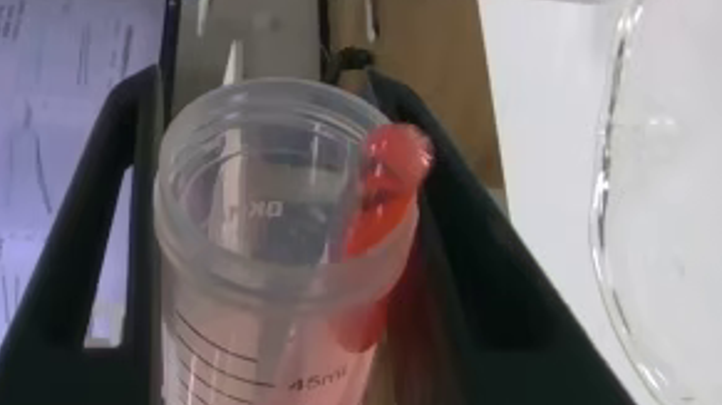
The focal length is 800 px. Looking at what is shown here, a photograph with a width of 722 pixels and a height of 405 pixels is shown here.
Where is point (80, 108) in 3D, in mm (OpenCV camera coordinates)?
(-1111, -371, 3038)

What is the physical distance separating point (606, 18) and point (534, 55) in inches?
2.24

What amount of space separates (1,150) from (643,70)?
294.2cm

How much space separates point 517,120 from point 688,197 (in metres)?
0.13

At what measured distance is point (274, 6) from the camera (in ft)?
13.28

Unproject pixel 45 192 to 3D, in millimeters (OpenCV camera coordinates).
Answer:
(-1176, -31, 2857)

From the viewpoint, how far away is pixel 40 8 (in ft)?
10.34

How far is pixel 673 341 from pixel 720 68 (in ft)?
0.29

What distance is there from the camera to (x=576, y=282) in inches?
13.82

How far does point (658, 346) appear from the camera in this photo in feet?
0.98

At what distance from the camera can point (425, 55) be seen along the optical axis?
2.65 metres

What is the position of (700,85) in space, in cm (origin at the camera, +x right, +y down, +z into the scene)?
(10.9, -3.9, 28.8)

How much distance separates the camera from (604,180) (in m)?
0.33

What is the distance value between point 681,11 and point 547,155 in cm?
9.5

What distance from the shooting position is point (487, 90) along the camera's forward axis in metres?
2.19

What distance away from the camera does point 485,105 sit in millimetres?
2199

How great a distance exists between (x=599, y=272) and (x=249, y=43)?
370.7 cm

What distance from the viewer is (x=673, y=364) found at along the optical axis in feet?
0.96
